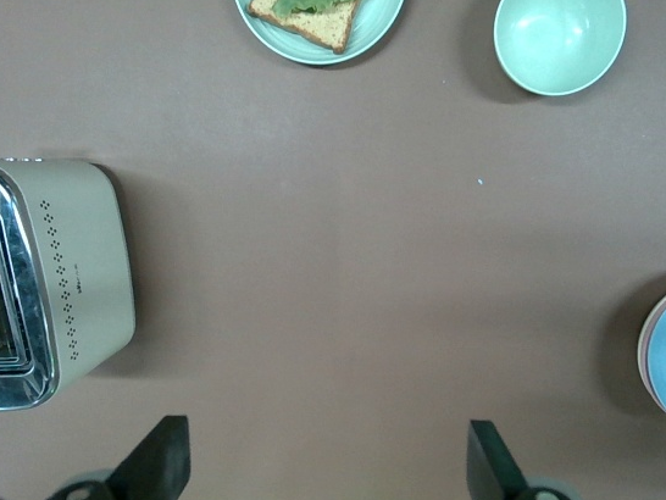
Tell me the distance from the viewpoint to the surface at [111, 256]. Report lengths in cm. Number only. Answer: 57.9
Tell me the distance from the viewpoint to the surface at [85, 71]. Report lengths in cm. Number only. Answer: 59.7
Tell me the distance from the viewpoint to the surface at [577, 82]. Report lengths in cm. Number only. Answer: 50.8
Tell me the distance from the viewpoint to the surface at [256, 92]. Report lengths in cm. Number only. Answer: 58.0
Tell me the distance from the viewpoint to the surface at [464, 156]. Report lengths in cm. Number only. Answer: 56.6
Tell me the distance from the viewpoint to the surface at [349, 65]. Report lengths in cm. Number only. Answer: 56.3
